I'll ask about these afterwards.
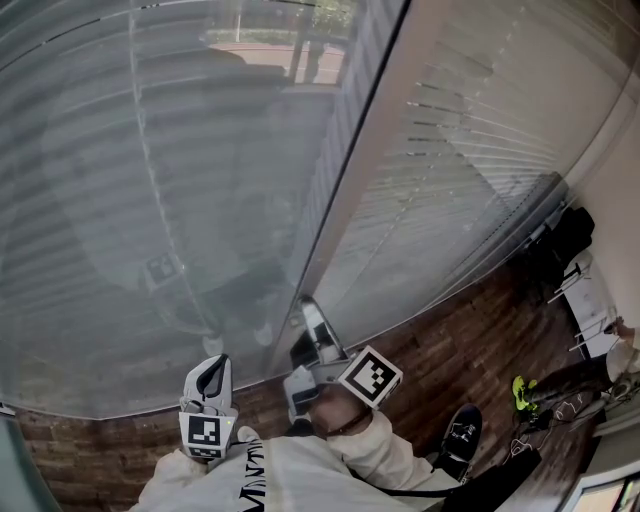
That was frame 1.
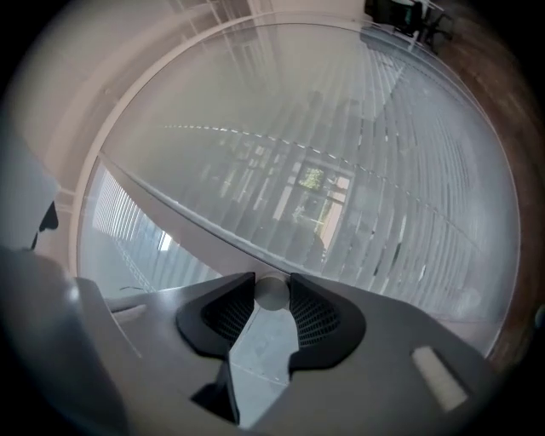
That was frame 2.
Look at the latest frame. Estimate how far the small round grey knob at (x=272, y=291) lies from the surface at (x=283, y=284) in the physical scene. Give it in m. About 0.012 metres
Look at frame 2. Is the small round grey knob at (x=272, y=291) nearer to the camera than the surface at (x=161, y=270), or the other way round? The small round grey knob at (x=272, y=291)
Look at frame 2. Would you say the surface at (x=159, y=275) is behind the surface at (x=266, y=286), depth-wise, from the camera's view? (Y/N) Y
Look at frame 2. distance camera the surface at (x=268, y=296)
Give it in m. About 0.100 metres
